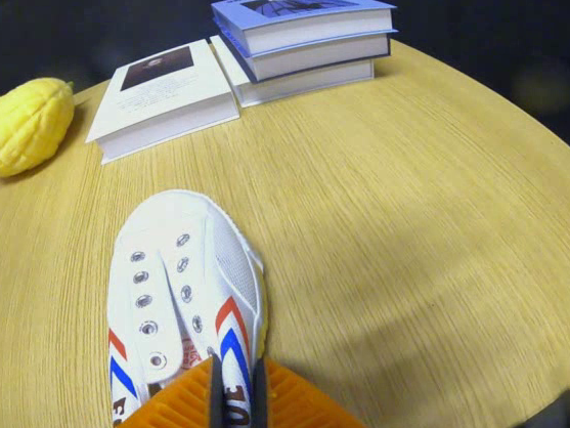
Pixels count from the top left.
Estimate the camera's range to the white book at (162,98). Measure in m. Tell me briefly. Maybe 0.333 m.
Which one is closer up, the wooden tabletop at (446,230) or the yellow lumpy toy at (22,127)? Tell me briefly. The wooden tabletop.
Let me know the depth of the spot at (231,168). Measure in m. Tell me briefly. Estimated at 0.275 m.
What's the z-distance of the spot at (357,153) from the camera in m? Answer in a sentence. The camera is 0.261 m from the spot at (357,153).
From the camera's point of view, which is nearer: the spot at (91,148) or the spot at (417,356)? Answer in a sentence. The spot at (417,356) is closest.
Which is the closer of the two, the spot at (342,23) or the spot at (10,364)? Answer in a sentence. It looks like the spot at (10,364) is nearer.
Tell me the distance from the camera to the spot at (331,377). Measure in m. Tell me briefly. Somewhere near 0.145 m.
